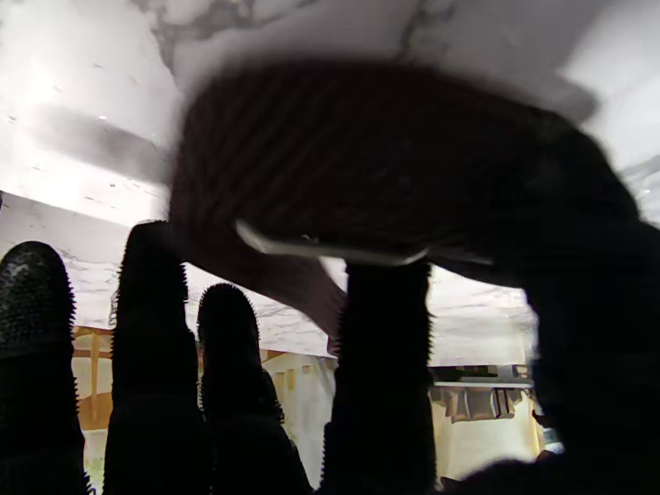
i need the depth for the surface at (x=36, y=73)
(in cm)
Somewhere near 9.1 centimeters.
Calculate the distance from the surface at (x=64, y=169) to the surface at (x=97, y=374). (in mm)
Around 631 millimeters, point to point.
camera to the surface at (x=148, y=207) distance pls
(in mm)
Estimated at 165 millimeters.
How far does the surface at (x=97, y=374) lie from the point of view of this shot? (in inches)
Roughly 25.5 inches.
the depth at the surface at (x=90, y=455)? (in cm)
Its depth is about 60.8 centimeters.
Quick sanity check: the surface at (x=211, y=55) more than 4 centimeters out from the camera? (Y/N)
Y.
